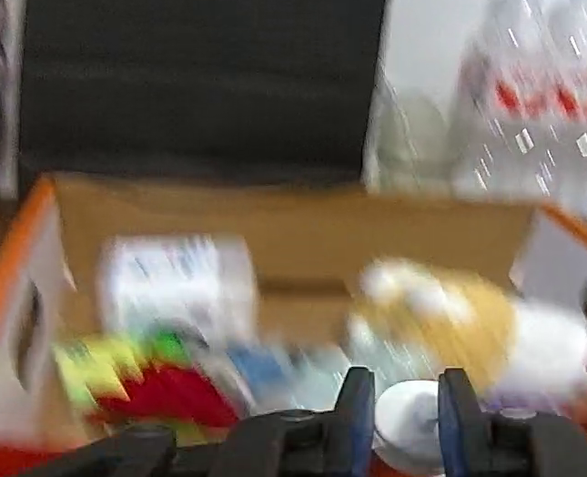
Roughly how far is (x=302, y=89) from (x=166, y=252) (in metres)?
0.158

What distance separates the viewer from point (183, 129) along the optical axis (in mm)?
464

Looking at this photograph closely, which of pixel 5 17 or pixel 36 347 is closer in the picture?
pixel 36 347

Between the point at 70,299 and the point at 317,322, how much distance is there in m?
0.152

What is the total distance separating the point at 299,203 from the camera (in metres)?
0.417

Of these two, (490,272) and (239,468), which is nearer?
(239,468)

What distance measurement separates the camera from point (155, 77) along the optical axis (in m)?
0.450

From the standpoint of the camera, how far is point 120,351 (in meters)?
0.323

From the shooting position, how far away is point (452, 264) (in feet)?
1.491

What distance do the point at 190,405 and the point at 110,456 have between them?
6.73 inches

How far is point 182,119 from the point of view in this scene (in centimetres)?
46.2

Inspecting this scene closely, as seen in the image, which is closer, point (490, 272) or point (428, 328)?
point (428, 328)

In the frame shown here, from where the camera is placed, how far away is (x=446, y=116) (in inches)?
23.35

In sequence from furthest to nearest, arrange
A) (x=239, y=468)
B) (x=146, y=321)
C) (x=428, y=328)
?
(x=146, y=321) > (x=428, y=328) > (x=239, y=468)

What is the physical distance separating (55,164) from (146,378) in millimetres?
247

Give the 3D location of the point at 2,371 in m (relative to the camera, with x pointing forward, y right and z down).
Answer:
(0.251, -0.117, 0.052)

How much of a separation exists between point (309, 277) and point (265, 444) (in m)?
0.346

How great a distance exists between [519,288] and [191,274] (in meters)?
0.240

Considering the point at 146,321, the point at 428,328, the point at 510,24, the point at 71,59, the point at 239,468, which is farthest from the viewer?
the point at 510,24

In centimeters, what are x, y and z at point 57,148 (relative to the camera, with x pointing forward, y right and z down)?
(45.6, -16.7, -6.1)

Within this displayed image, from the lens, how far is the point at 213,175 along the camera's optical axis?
479mm

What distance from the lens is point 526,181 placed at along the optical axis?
1.956 feet

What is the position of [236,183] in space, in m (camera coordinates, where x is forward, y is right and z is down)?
(0.482, -0.041, -0.039)
